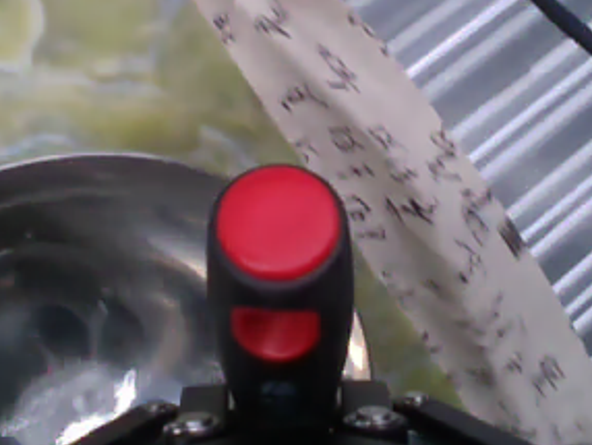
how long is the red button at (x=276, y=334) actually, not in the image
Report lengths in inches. ~0.5 inches.
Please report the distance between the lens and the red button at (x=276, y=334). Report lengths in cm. ~13.4 centimeters.
